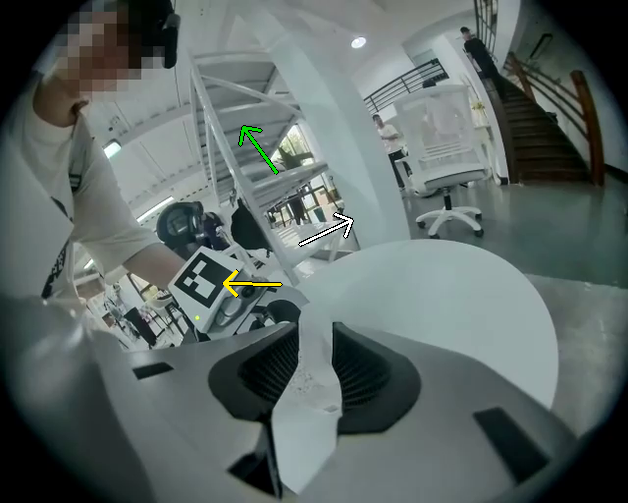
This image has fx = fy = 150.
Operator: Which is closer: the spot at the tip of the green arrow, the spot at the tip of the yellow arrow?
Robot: The spot at the tip of the yellow arrow.
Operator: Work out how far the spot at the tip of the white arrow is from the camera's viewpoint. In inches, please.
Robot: 32.6 inches.
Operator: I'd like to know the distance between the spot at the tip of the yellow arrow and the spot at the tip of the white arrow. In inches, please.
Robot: 30.3 inches.
